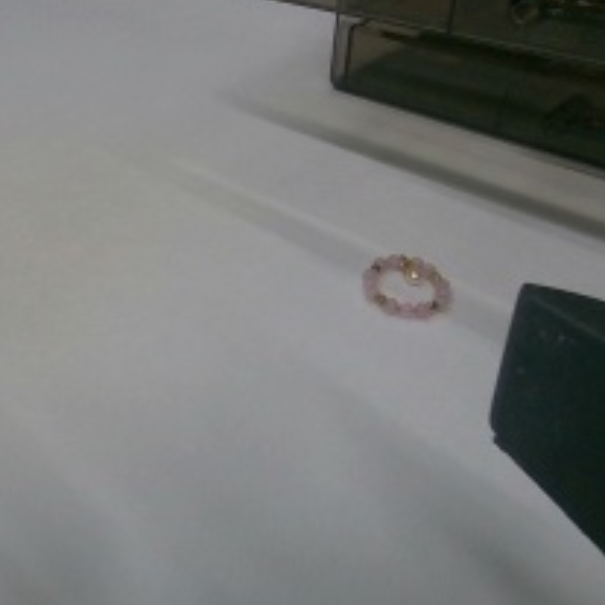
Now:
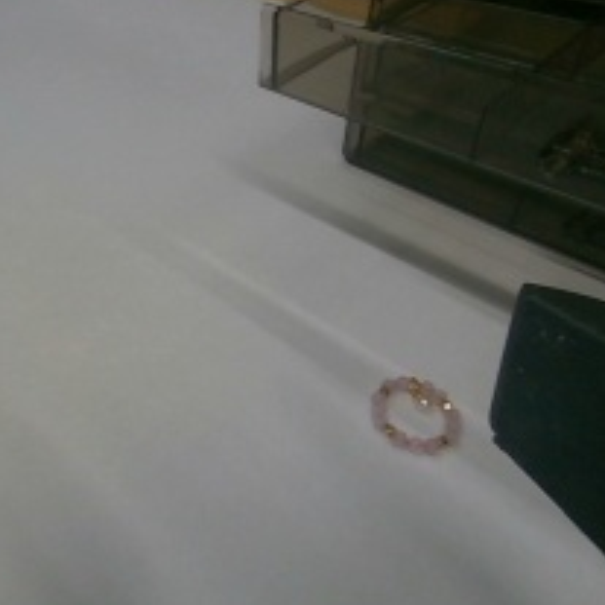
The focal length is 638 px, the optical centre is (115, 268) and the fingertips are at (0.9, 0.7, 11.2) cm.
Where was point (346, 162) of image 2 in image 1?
[334, 89]
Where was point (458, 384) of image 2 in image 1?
[446, 258]
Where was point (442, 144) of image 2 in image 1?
[421, 20]
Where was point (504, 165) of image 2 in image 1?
[480, 31]
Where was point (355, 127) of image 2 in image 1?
[342, 34]
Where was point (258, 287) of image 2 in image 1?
[251, 193]
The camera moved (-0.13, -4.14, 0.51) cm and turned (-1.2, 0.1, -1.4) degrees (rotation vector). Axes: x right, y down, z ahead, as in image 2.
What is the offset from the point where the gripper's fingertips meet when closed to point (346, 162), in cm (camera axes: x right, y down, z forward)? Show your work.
Same point in image 1: (334, 89)
Lens distortion: small
With the camera's turn undone = (334, 89) rotated by (1.2, -0.1, 1.4) degrees = (339, 80)
Shift in y = 80 − 162 = -82 px
Pixels from centre = 80 − 268 = -188 px
Depth = (focal length × move down − pixels from centre × move ahead) ÷ shift = (638 × (-4.14) − (-188) × 0.51) ÷ (-82) = (-2641.32 − (-95.88)) ÷ (-82) = -2545.44 ÷ (-82) = 31.0 cm
Right of the camera = (x − centre x) × depth ÷ focal length = (346 − 115) × 31.0 ÷ 638 = 11.2 cm
Down from the camera = (y − centre y) × depth ÷ focal length = (162 − 268) × 31.0 ÷ 638 = -5.2 cm
From the fingertips = (right, down, depth) − fingertips = (11.2, -5.2, 31.0) − (0.9, 0.7, 11.2) = (10.3, -5.9, 19.8) cm
Between the fingers? no
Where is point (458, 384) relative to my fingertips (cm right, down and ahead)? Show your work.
Same point in image 1: (446, 258)
Lens distortion: small
With the camera's turn undone = (446, 258) rotated by (1.2, -0.1, 1.4) degrees = (445, 253)
Shift in y = 253 − 384 = -131 px
Pixels from centre = 253 − 268 = -15 px
Depth = (focal length × move down − pixels from centre × move ahead) ÷ shift = (638 × (-4.14) − (-15) × 0.51) ÷ (-131) = (-2641.32 − (-7.65)) ÷ (-131) = -2633.67 ÷ (-131) = 20.1 cm
Right of the camera = (x − centre x) × depth ÷ focal length = (458 − 115) × 20.1 ÷ 638 = 10.8 cm
Down from the camera = (y − centre y) × depth ÷ focal length = (384 − 268) × 20.1 ÷ 638 = 3.7 cm
From the fingertips = (right, down, depth) − fingertips = (10.8, 3.7, 20.1) − (0.9, 0.7, 11.2) = (9.9, 3.0, 8.9) cm
Between the fingers? no
